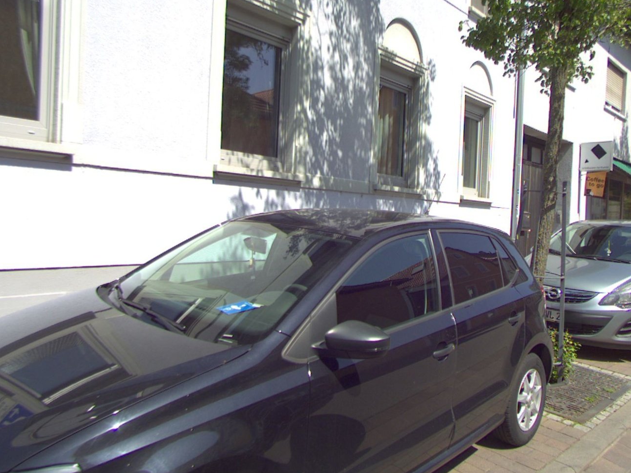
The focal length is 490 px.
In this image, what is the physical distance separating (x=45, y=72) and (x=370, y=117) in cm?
396

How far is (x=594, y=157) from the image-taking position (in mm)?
12153

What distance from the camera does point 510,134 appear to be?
31.6 ft

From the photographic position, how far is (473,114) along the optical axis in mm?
9012

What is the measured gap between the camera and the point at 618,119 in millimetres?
14428

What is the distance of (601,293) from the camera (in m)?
5.11

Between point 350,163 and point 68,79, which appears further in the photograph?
point 350,163

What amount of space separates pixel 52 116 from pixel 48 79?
301 millimetres

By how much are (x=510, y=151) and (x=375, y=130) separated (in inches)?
151

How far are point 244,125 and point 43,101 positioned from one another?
315cm

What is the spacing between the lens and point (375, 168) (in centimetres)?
663

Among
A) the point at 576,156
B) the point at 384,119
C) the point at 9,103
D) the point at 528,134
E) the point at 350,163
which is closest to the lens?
the point at 9,103

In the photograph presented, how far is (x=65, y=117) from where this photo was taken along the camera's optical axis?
3.86m

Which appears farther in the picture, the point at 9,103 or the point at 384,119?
the point at 384,119

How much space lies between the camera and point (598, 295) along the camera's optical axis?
202 inches

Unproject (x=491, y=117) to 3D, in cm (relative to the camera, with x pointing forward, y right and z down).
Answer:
(914, 332, -217)

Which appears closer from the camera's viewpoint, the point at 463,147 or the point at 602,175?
the point at 463,147

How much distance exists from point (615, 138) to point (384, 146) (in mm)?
10247

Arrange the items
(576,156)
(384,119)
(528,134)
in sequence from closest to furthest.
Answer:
(384,119)
(528,134)
(576,156)

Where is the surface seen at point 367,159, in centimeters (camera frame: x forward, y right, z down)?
(655, 71, -100)

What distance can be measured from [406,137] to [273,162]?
8.99 feet

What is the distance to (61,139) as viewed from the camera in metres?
3.87

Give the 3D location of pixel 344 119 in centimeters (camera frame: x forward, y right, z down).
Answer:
(617, 38, -144)
